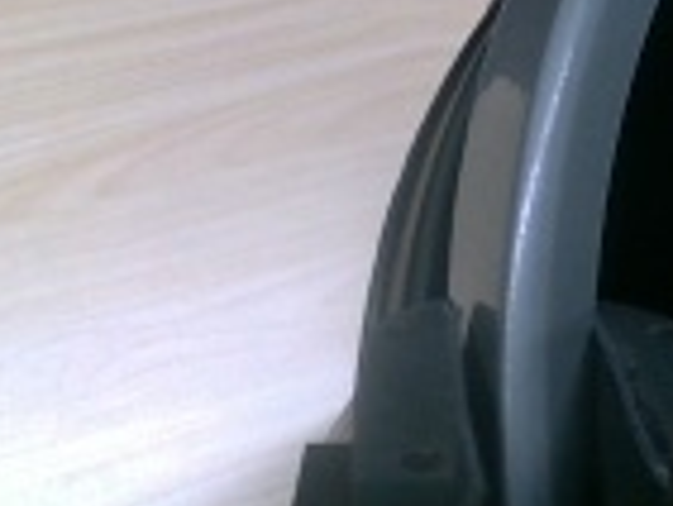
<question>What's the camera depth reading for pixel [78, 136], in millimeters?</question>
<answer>In this image, the depth of pixel [78, 136] is roughly 413 mm.</answer>
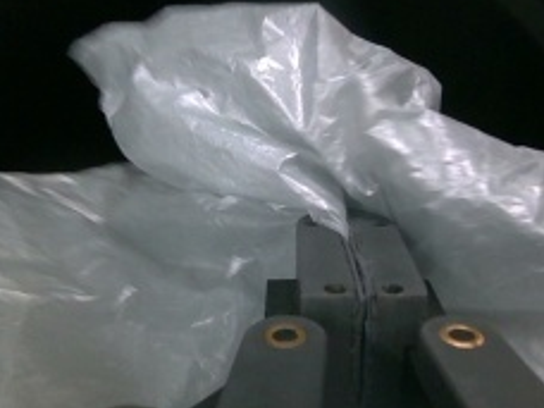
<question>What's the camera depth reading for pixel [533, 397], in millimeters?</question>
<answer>In this image, the depth of pixel [533, 397] is roughly 58 mm.</answer>
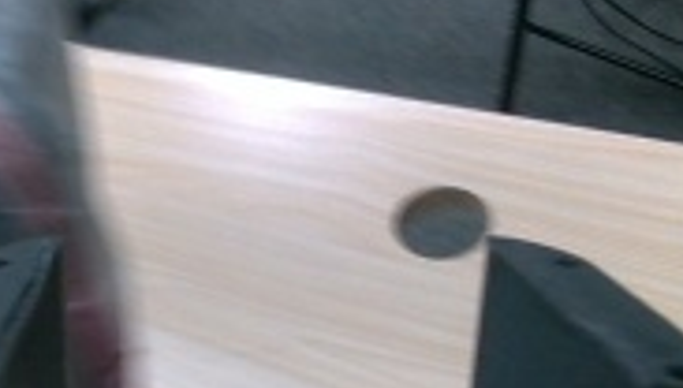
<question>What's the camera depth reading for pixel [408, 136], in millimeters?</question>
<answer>In this image, the depth of pixel [408, 136] is roughly 494 mm.</answer>
